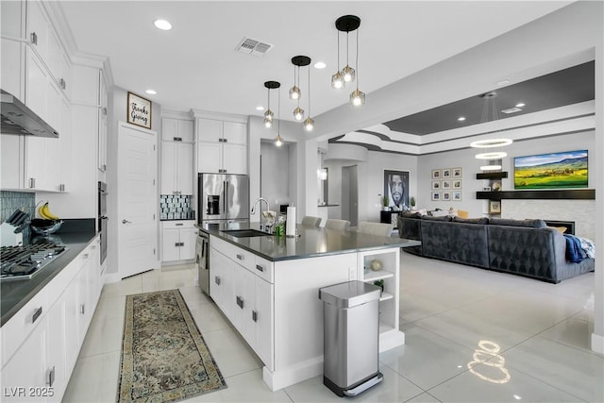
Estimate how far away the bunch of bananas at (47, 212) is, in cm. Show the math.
Opposite edges: (45, 202), (57, 219)
Real span ≈ 21.6 cm
Span in the image = √((57 − 45)² + (219 − 202)²) = 21 px
Focal length ≈ 300 px
Distance from the camera = focal length × real span / span in the image = 300 × 21.6 / 21 = 308.6 cm
